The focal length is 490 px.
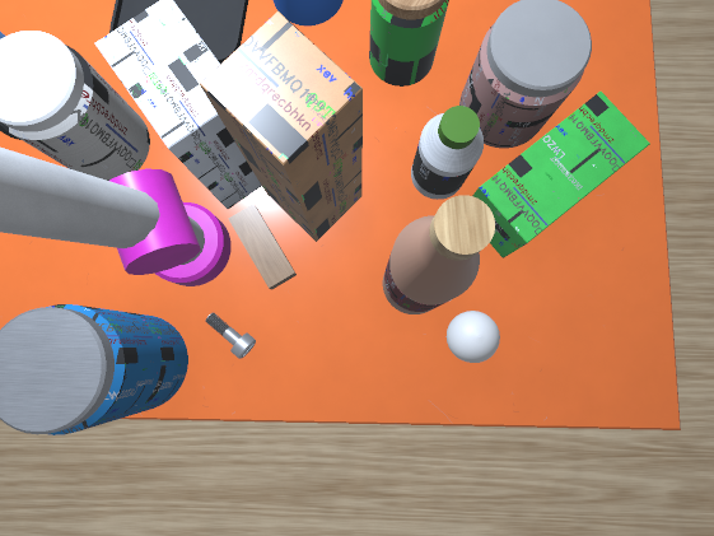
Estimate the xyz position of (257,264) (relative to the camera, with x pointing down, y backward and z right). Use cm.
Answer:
(-0.3, -45.8, -9.4)

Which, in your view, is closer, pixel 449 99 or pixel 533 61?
pixel 533 61

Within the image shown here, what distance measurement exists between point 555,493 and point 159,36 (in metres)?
1.074

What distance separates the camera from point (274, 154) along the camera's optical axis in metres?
0.275

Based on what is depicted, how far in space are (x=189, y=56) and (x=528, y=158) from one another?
0.277 meters

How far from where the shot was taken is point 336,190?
15.59 inches

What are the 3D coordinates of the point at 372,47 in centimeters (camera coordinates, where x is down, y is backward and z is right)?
(-20.8, -46.7, 1.4)

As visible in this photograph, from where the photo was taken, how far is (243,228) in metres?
0.464

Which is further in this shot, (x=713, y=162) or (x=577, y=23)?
(x=713, y=162)

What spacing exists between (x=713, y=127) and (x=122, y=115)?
49.38 inches

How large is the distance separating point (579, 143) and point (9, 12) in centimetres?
59.0

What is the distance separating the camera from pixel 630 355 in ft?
1.503

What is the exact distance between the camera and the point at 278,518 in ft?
3.303

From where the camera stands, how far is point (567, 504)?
1.009 meters

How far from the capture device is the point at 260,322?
18.30 inches

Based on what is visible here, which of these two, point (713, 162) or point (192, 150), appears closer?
point (192, 150)

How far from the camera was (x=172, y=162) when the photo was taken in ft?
1.611
